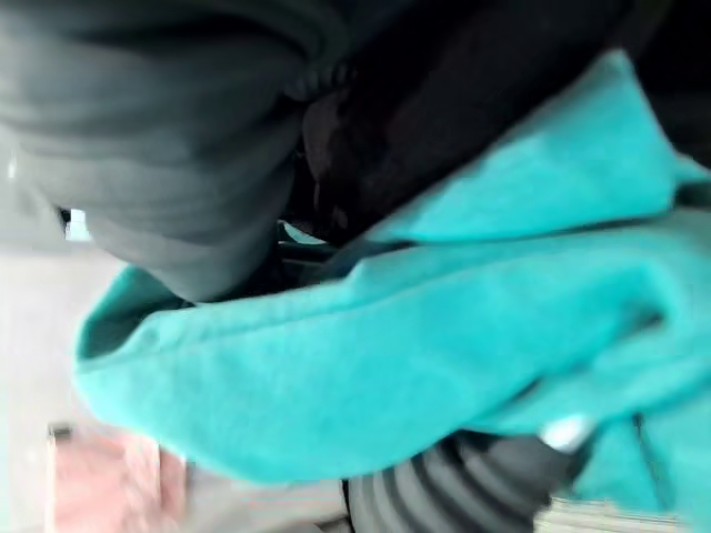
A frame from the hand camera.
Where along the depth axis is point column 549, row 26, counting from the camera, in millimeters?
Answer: 123 mm
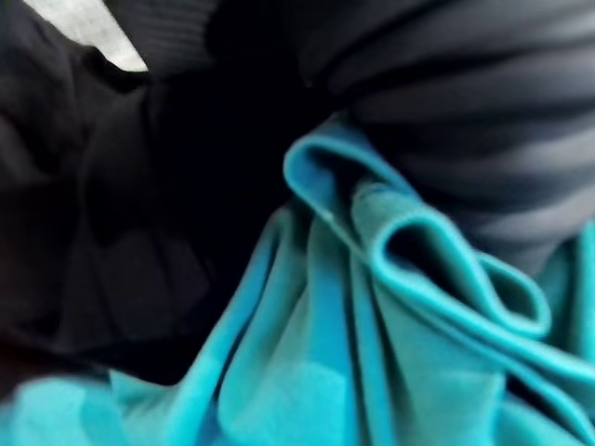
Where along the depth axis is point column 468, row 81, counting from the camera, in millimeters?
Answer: 61 mm
